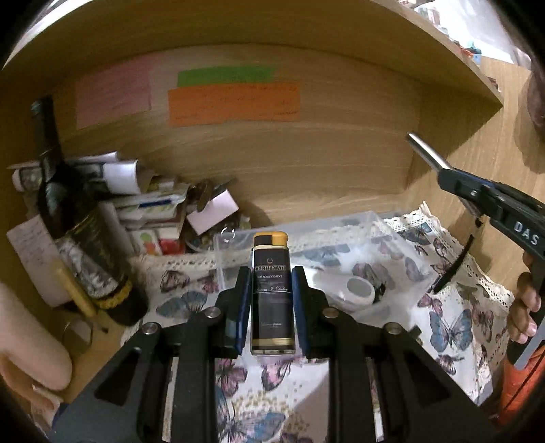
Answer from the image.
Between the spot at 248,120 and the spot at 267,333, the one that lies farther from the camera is the spot at 248,120.
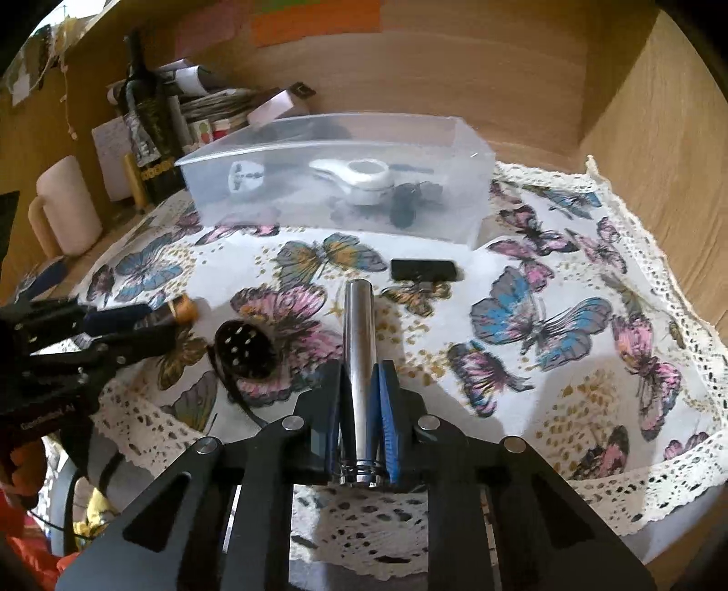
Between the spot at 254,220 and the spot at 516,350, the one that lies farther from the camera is the spot at 254,220.
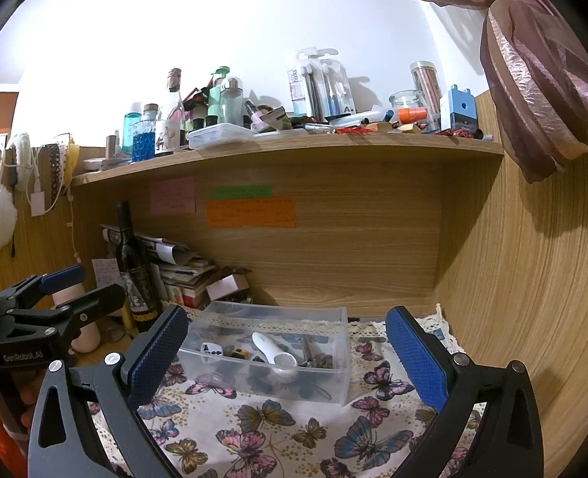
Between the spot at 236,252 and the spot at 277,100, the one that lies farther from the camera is the spot at 236,252.
